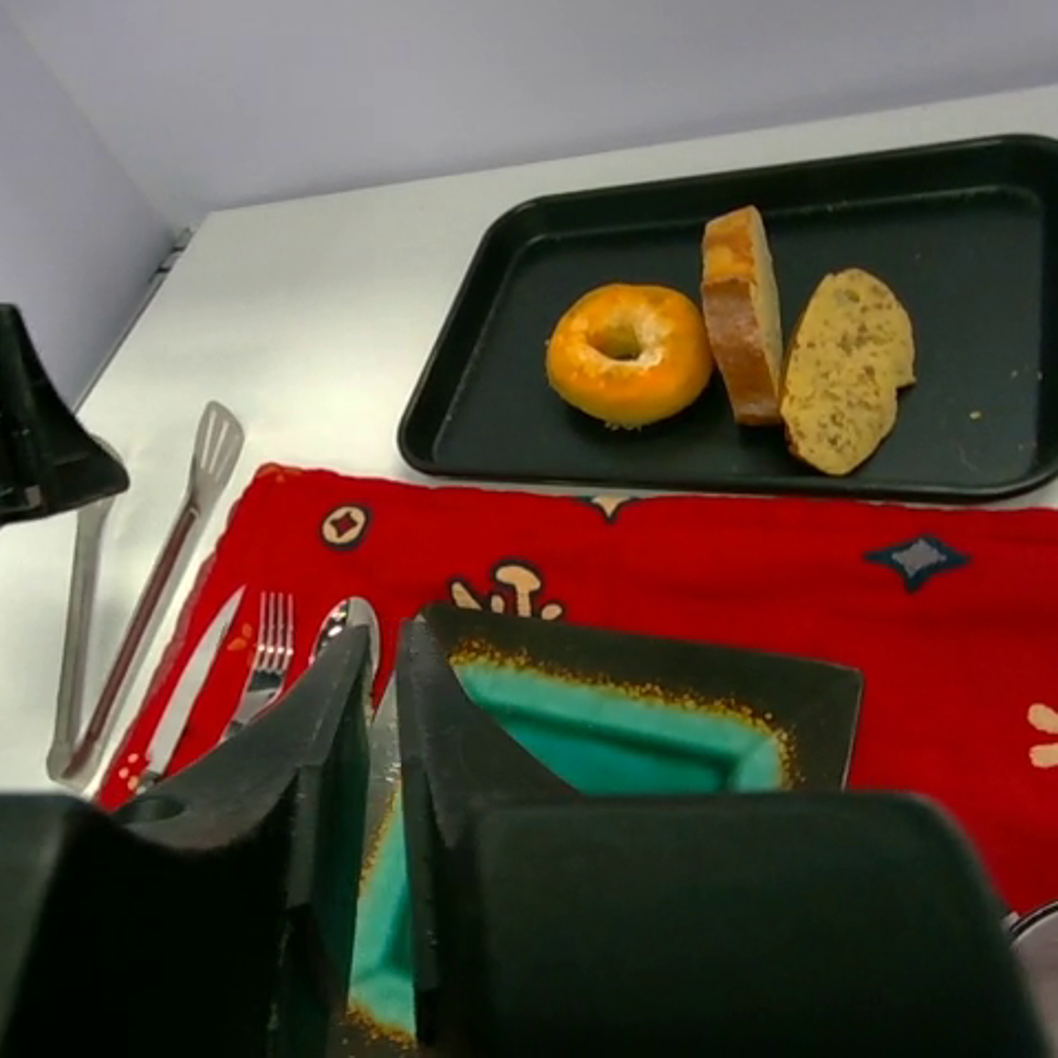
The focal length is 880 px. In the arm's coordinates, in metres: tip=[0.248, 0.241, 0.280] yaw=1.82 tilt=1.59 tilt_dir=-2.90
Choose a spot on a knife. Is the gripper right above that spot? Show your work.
Knife: at (197, 671)
Spot straight below the gripper: (686, 982)
Error right in the picture ≈ -0.241 m
Error up in the picture ≈ 0.189 m
Picture right, in the arm's axes = (cos(yaw), sin(yaw)) = (cos(1.82), sin(1.82)) = (-0.247, 0.969)
Picture up, in the arm's axes = (-sin(yaw), cos(yaw)) = (-0.969, -0.247)
Move = error right · picture right + error up · picture up = -0.241 · (-0.247, 0.969) + 0.189 · (-0.969, -0.247) = (-0.124, -0.280) m
Goal = tip + move = (0.248, 0.241) + (-0.124, -0.280) = (0.124, -0.039) m
Distance to move = √((-0.124)² + (-0.280)²) = 0.306 m
Lined up (within 0.02 m)? 0.306 ≥ 0.02, so no
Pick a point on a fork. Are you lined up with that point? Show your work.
Fork: at (274, 605)
Spot straight below the gripper: (686, 982)
Error right in the picture ≈ -0.189 m
Error up in the picture ≈ 0.217 m
Picture right, in the arm's axes = (cos(yaw), sin(yaw)) = (cos(1.82), sin(1.82)) = (-0.247, 0.969)
Picture up, in the arm's axes = (-sin(yaw), cos(yaw)) = (-0.969, -0.247)
Move = error right · picture right + error up · picture up = -0.189 · (-0.247, 0.969) + 0.217 · (-0.969, -0.247) = (-0.164, -0.237) m
Goal = tip + move = (0.248, 0.241) + (-0.164, -0.237) = (0.084, 0.004) m
Distance to move = √((-0.164)² + (-0.237)²) = 0.288 m
Lined up (within 0.02 m)? 0.288 ≥ 0.02, so no
